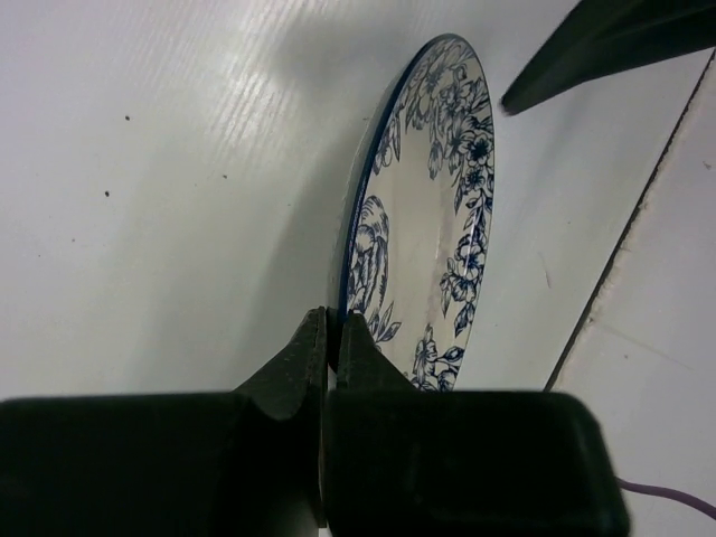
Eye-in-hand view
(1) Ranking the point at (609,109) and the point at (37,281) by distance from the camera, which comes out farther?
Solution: the point at (609,109)
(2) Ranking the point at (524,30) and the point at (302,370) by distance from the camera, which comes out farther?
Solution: the point at (524,30)
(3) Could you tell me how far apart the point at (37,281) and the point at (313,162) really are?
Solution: around 7.2 inches
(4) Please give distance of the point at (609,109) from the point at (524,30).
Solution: around 3.8 inches
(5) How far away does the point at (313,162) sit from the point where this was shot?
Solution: around 11.4 inches
